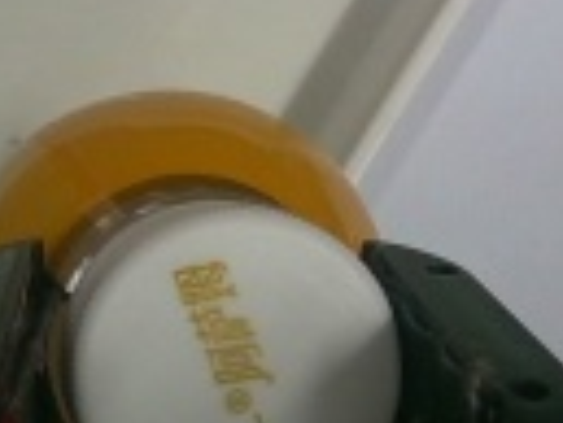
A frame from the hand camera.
the white cap seen at column 233, row 364 camera distance	8.9 cm.
the point at column 504, row 154 distance from lens	26.8 cm.
true distance the white cap seen at column 233, row 364 to the point at column 504, row 154	19.2 cm.
the point at column 124, row 420 camera range	8.7 cm.
camera depth of the point at column 93, row 32	24.1 cm.
the point at column 512, row 399 / the point at column 93, row 32 distance	18.6 cm.
